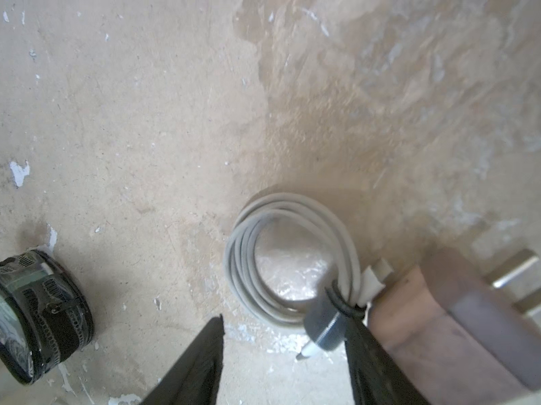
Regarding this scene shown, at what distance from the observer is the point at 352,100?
9.5 cm

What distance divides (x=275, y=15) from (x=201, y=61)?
44mm

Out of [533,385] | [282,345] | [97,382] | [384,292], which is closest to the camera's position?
[533,385]

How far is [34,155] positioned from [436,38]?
27.8cm

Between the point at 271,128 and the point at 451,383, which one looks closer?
the point at 451,383

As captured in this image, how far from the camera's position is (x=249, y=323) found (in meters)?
0.14

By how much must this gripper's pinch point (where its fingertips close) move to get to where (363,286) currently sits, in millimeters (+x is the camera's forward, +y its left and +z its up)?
(7, -37, 15)

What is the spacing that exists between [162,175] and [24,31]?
15.0cm

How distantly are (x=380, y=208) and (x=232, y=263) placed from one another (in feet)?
0.28

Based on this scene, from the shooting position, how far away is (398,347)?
0.08 m

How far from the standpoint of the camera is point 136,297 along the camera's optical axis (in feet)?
0.58

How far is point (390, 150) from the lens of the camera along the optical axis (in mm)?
93

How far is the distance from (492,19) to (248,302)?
15.7cm

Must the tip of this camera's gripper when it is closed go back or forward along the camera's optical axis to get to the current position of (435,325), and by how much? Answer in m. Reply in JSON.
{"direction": "back", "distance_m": 0.020}

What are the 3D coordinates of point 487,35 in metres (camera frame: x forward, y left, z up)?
(0.075, -0.076, 0.054)

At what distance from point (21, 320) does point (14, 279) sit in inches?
1.31

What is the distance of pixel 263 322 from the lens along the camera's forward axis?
13.4cm

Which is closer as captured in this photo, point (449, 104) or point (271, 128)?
point (449, 104)

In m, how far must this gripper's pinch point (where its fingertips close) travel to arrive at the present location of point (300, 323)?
0.03

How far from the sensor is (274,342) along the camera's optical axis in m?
0.13

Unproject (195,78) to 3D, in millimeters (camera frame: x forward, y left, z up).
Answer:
(124, 40, 62)

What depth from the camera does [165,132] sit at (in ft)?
0.45

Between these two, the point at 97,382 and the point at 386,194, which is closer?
the point at 386,194

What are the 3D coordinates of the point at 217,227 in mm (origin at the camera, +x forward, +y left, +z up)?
(136, 31, -14)

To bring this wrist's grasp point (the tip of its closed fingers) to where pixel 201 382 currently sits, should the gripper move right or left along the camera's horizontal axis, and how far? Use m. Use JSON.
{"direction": "left", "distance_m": 0.028}

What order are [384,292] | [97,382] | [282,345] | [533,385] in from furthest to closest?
[97,382], [282,345], [384,292], [533,385]

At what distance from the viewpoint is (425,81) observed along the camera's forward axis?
0.08 metres
